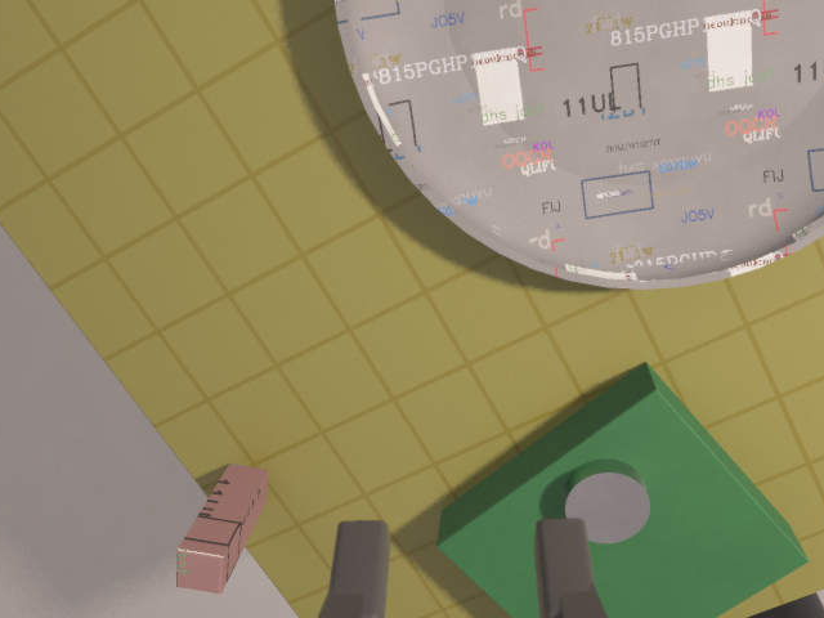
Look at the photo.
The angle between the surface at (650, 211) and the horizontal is 17°.
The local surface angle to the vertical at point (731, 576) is 90°.
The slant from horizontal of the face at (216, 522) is 90°.
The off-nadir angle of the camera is 22°.
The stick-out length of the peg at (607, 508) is 1.1cm.
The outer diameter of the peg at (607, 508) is 3.7cm.
